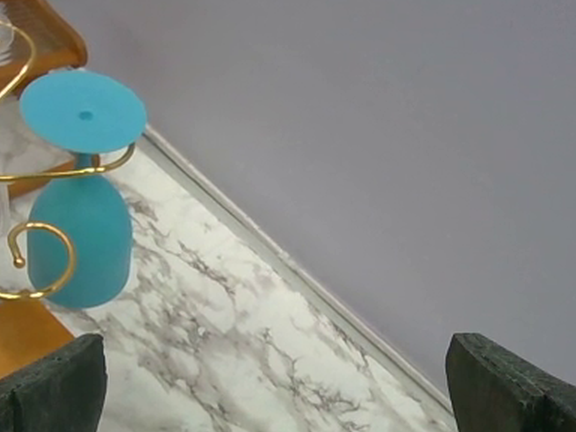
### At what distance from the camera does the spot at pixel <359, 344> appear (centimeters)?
Estimated at 76.3 centimeters.

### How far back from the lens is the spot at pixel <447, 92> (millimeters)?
Around 586 millimeters.

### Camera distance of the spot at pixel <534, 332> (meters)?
Its depth is about 0.640 meters.

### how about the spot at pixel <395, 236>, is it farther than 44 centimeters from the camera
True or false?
True

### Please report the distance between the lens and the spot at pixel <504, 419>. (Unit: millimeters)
105 millimeters from the camera.

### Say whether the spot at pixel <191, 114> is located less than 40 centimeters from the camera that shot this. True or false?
False

